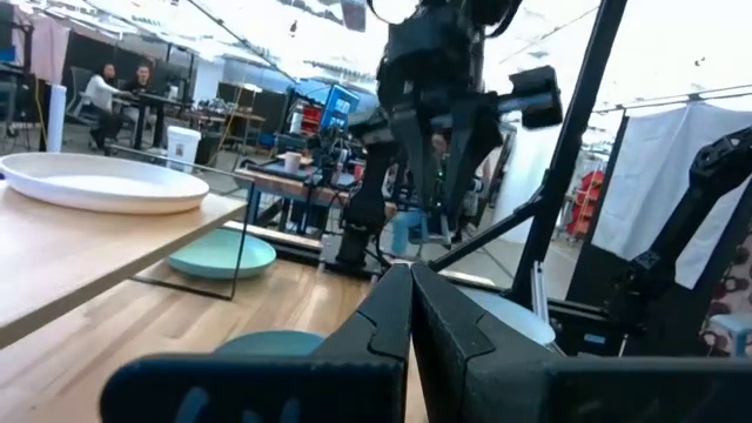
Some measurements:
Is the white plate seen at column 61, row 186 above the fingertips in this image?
Yes
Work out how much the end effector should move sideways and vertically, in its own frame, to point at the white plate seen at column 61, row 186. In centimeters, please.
Left by 28.7 centimeters / down by 3.3 centimeters
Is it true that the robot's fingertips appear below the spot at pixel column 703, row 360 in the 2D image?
No
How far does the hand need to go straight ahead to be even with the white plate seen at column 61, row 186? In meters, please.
0.218 meters
